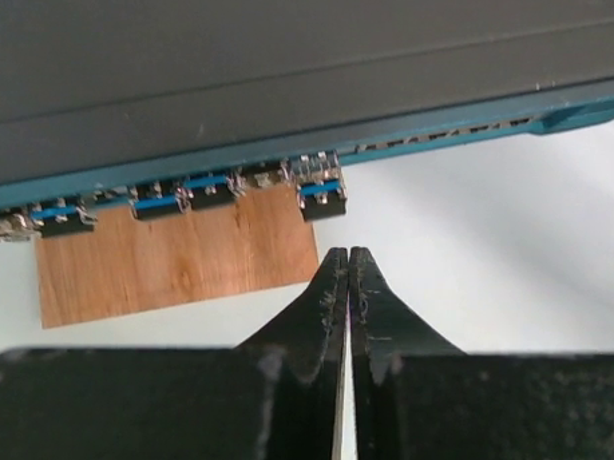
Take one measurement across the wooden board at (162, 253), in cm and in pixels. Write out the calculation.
Real span ≈ 21.9 cm
Opposite edges: (39, 276), (310, 227)
Span in pixels = √((310 - 39)² + (276 - 227)²) = 275 px
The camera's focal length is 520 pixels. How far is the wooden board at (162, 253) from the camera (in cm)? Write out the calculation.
Depth = focal length × real span / span in pixels = 520 × 21.9 / 275 = 41.4 cm
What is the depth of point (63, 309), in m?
0.410
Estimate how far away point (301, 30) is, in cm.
13.8
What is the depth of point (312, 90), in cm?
13.6
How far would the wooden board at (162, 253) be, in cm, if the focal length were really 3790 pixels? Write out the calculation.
Depth = focal length × real span / span in pixels = 3790 × 21.9 / 275 = 301.8 cm
